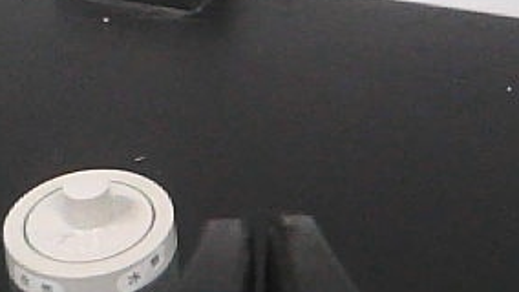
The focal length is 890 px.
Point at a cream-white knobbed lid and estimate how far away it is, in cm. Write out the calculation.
Location: (88, 236)
Endpoints: (7, 251), (174, 223)
Apparent size = sqrt((174 - 7)^2 + (251 - 223)^2) = 169 px
Real size: about 7.7 cm
Depth = focal length * real size / apparent size = 890 * 7.7 / 169 = 40.6 cm
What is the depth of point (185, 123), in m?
0.647
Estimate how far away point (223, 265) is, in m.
0.104
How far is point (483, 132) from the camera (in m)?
0.631
